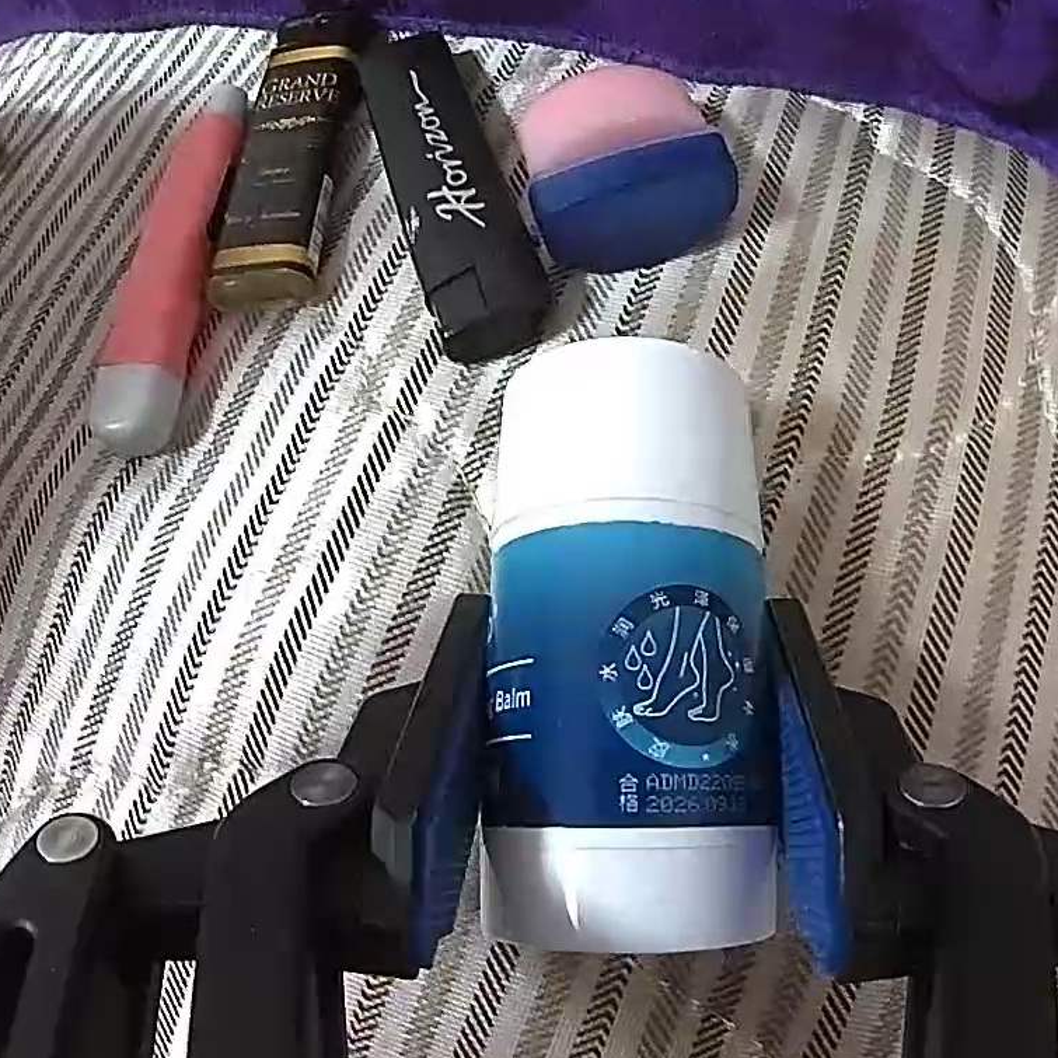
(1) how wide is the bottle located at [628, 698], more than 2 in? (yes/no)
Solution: no
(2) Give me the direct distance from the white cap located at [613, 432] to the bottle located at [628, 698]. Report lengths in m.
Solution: Somewhere around 0.032 m.
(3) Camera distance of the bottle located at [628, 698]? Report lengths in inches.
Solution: Somewhere near 3.5 in.
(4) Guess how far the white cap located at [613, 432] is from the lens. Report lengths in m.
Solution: Maybe 0.104 m.
